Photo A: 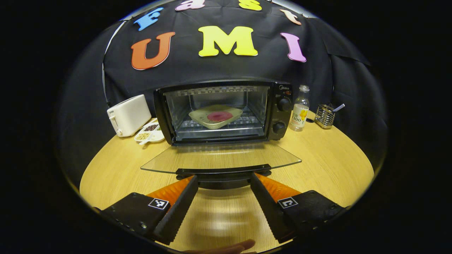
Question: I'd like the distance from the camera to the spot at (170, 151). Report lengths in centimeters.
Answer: 30.3 cm

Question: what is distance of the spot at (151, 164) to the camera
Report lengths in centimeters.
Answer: 25.0 cm

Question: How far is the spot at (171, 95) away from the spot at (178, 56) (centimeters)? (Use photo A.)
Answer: 40.6 cm

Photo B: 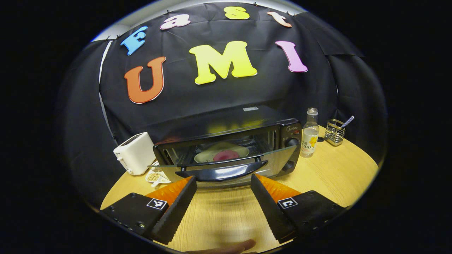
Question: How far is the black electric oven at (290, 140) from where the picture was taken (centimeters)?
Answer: 20.4 cm

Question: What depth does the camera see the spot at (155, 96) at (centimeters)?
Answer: 49.5 cm

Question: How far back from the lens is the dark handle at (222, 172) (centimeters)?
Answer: 14.4 cm

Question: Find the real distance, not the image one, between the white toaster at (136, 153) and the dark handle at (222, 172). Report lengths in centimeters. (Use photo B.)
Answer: 41.7 cm

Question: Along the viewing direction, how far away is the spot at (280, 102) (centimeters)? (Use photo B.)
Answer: 53.8 cm

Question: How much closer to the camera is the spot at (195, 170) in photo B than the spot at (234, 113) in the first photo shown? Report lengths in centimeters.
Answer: 20.5 cm

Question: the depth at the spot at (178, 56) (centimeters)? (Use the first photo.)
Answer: 43.6 cm

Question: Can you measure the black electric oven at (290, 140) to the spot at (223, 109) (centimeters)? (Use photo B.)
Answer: 38.5 cm

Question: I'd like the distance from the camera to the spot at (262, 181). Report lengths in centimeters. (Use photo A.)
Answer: 11.6 cm

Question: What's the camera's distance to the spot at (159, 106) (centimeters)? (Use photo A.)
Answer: 23.0 cm

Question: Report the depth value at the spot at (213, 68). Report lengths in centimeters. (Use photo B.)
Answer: 48.2 cm

